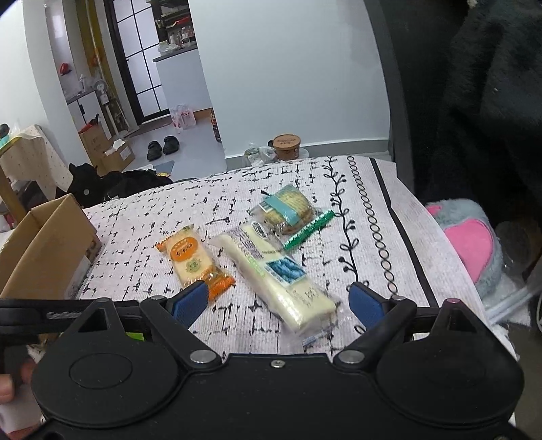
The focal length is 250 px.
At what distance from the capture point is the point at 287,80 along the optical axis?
1090 mm

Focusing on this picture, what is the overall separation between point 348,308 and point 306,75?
1.18m

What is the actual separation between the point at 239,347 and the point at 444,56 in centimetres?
33.9

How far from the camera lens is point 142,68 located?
2308mm

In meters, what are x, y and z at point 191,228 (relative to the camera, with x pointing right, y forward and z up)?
(-0.095, 0.267, -0.007)

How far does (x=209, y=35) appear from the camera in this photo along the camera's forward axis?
3.018ft

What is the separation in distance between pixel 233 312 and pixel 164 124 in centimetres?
282.7

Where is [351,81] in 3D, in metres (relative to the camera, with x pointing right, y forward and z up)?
(0.366, 1.077, 0.700)

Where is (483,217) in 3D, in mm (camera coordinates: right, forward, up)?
(166, 154, 4)

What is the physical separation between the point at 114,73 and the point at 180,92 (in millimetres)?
1201

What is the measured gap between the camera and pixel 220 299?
20.9cm

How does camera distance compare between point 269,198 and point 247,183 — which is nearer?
point 269,198

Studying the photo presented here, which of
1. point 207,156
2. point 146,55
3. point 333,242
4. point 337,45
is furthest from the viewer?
point 146,55

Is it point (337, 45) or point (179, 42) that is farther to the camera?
point (179, 42)

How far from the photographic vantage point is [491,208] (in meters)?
0.18

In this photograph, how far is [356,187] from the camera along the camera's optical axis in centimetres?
28.3

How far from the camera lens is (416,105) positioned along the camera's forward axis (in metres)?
0.19

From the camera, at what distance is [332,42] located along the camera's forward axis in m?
0.95

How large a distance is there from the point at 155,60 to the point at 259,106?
163.6 centimetres

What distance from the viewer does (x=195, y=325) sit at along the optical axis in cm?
19.6

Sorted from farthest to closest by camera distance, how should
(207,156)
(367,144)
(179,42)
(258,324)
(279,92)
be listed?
(179,42) > (207,156) > (367,144) > (279,92) > (258,324)

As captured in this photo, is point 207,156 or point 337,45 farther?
point 207,156

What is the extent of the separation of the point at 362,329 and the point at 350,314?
0.02 metres
